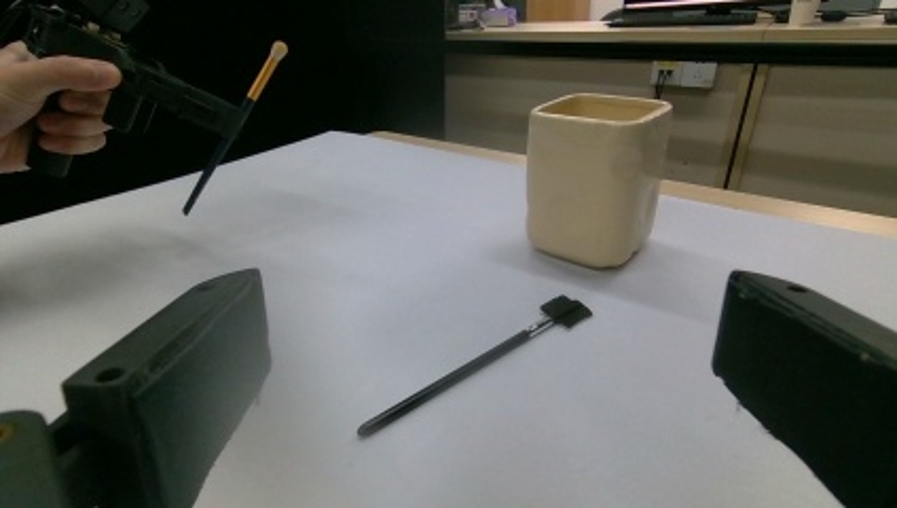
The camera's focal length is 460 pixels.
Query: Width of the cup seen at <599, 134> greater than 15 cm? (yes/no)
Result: no
